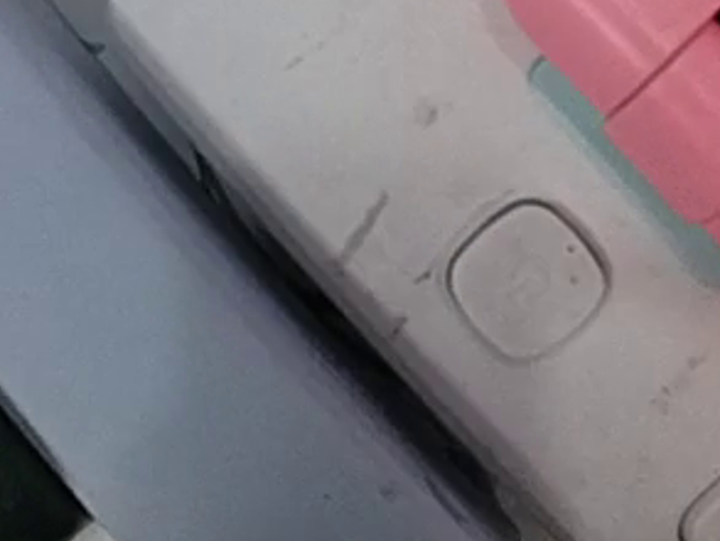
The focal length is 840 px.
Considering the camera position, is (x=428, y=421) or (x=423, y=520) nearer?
(x=423, y=520)

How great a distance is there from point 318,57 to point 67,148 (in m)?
0.030

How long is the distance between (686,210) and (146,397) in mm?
56

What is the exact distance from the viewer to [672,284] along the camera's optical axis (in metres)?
0.087

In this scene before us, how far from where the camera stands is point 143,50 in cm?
9.4

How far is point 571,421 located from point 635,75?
0.124 feet

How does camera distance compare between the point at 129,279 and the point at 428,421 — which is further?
the point at 428,421

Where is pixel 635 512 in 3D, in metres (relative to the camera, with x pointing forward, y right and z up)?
(0.087, 0.030, -0.027)

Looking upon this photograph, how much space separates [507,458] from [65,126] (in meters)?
0.058

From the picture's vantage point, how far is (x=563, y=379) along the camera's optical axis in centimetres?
8.9

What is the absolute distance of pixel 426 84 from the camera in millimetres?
90

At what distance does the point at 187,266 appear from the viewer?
0.079 m

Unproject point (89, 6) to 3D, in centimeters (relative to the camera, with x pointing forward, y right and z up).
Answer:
(12.6, -4.4, 4.2)

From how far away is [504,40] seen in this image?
0.089m

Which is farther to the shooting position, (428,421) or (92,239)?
(428,421)

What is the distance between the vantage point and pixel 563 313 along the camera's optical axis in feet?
0.293

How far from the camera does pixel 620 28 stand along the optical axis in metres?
0.073

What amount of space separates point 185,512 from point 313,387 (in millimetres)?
18

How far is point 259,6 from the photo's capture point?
9.2 cm

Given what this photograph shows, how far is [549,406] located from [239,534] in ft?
0.116

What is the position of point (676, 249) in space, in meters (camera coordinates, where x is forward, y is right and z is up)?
(0.087, 0.034, 0.002)
